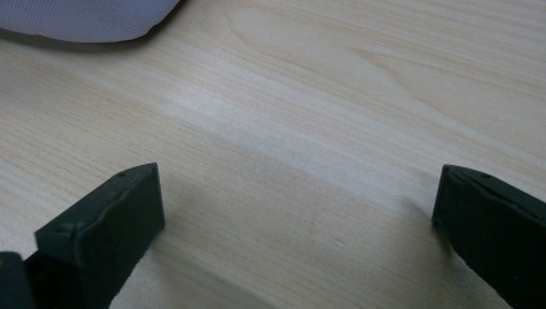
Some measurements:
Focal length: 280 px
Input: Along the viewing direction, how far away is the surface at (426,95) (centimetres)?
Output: 12.1 centimetres.
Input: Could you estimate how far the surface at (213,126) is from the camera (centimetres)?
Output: 11.4 centimetres.
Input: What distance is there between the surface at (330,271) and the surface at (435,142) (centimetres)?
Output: 6.6 centimetres.
